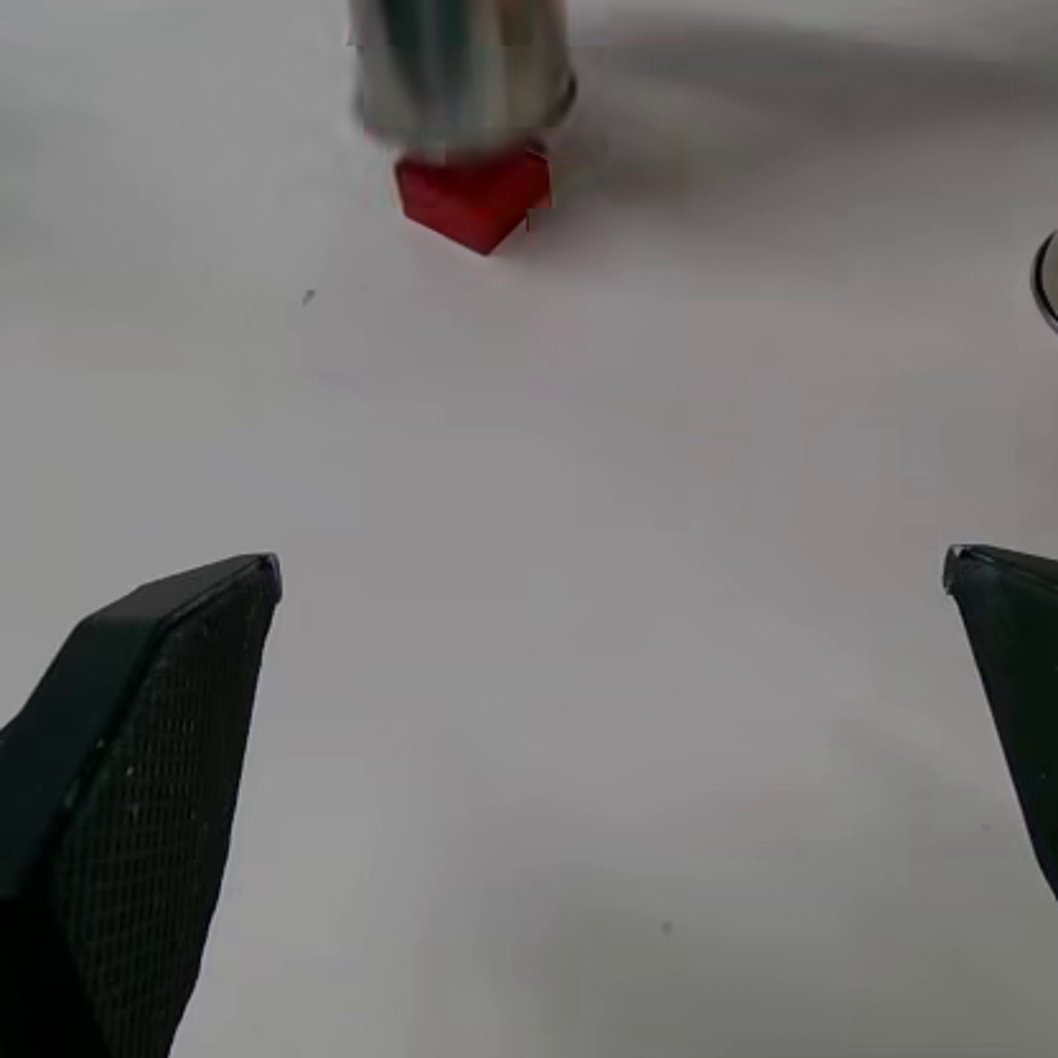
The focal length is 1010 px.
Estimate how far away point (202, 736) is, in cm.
8.0
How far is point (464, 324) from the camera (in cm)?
27.1
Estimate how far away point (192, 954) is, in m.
0.08
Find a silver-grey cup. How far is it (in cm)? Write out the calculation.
Location: (461, 67)
Edge pixels: (355, 26), (561, 9)
Apparent size = √((561 - 355)² + (26 - 9)²) = 207 px
Actual size ≈ 5.1 cm
Distance = focal length × actual size / apparent size = 1010 × 5.1 / 207 = 24.9 cm
